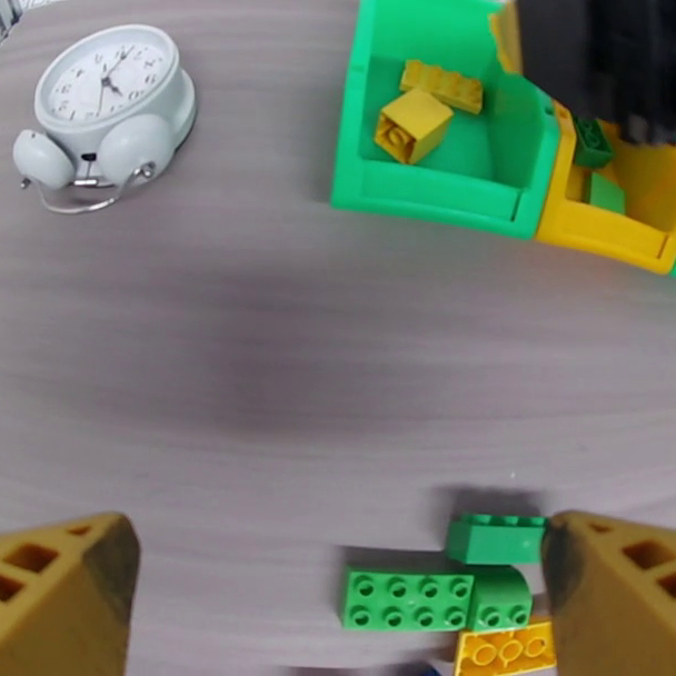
To correct an aim that landed on the yellow lego at <517, 650> when the green lego at <381, 602> was the target, which way in the image should it move, left or right? Left
If the picture were mirrored top-to-bottom, would the green lego at <381, 602> then sit nearer the top edge than the yellow studded plastic brick at <413, 125>? Yes
Wedging a spacer between the yellow lego at <517, 650> and the yellow studded plastic brick at <413, 125>, should it be placed just right or left of the yellow lego at <517, 650> in the image? Left
